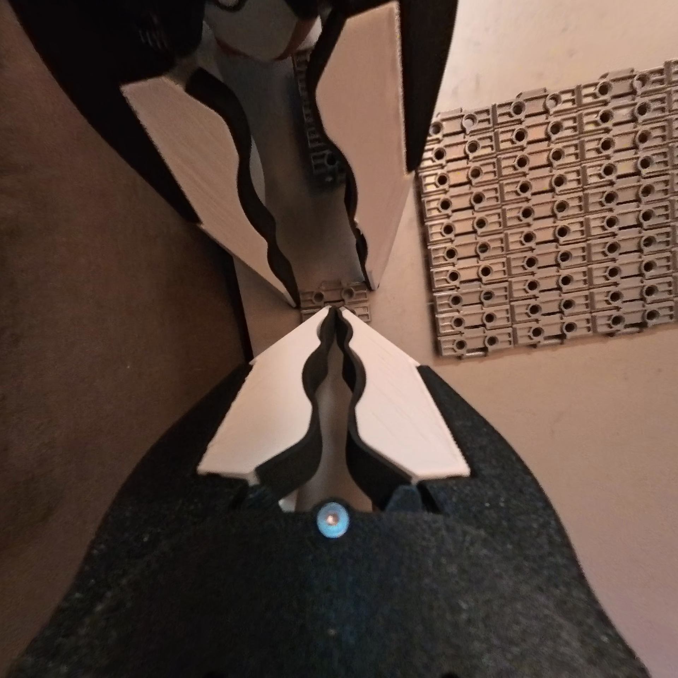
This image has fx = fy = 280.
Question: does pixel <21, 259> exceed 0.2m in distance from the camera
Return JSON.
Answer: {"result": false}

Question: Identify whichever of pixel <197, 393> and pixel <185, 60> lies farther from the camera. Return JSON.
Answer: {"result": "pixel <197, 393>"}

Question: Would pixel <132, 330> be more than 0.2m from the camera in this shot? Return JSON.
Answer: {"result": false}

Question: how far away is pixel <185, 60> from pixel <636, 15>
[m] Return JSON.
Answer: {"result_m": 0.206}

Question: I'd like the distance from the camera to pixel <616, 285>. [m] Return JSON.
Answer: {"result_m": 0.143}

Question: depth of pixel <545, 129>
[m] Return JSON.
Answer: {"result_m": 0.138}

Question: Based on this photo, what's the distance between pixel <616, 285> and pixel <132, 330> in m? Return JSON.
Answer: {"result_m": 0.241}

